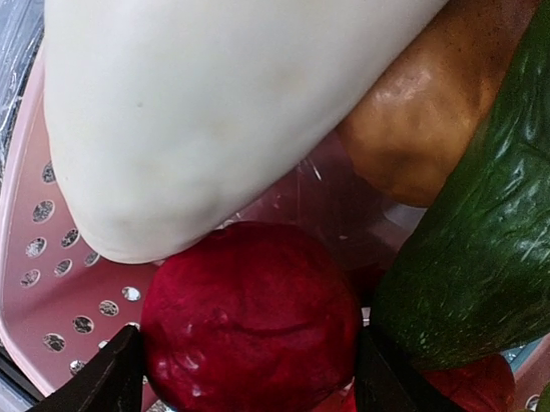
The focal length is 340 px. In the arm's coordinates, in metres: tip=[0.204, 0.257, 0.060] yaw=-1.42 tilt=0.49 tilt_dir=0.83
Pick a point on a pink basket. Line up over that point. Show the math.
Pink basket: at (62, 299)
Going straight down, the gripper lands at: (249, 346)
Gap right in the image ~ -0.076 m
Gap up in the image ~ 0.001 m
Image right, in the arm's axes = (cos(yaw), sin(yaw)) = (cos(-1.42), sin(-1.42)) = (0.150, -0.989)
Image up, in the arm's axes = (-sin(yaw), cos(yaw)) = (0.989, 0.150)
Move = gap right * image right + gap up * image up = -0.076 * (0.150, -0.989) + 0.001 * (0.989, 0.150) = (-0.010, 0.075) m
Goal = tip + move = (0.204, 0.257) + (-0.010, 0.075) = (0.194, 0.332) m
Distance to move = sqrt((-0.010)**2 + 0.075**2) = 0.076 m
Lined up already (within 0.02 m)? 0.076 >= 0.02, so no
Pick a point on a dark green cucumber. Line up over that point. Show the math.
Dark green cucumber: at (481, 281)
Going straight down, the gripper lands at: (249, 346)
Gap right in the image ~ 0.054 m
Gap up in the image ~ 0.032 m
Image right, in the arm's axes = (cos(yaw), sin(yaw)) = (cos(-1.42), sin(-1.42)) = (0.150, -0.989)
Image up, in the arm's axes = (-sin(yaw), cos(yaw)) = (0.989, 0.150)
Move = gap right * image right + gap up * image up = 0.054 * (0.150, -0.989) + 0.032 * (0.989, 0.150) = (0.040, -0.049) m
Goal = tip + move = (0.204, 0.257) + (0.040, -0.049) = (0.244, 0.208) m
Distance to move = sqrt(0.040**2 + (-0.049)**2) = 0.063 m
Lined up already (within 0.02 m)? 0.063 >= 0.02, so no
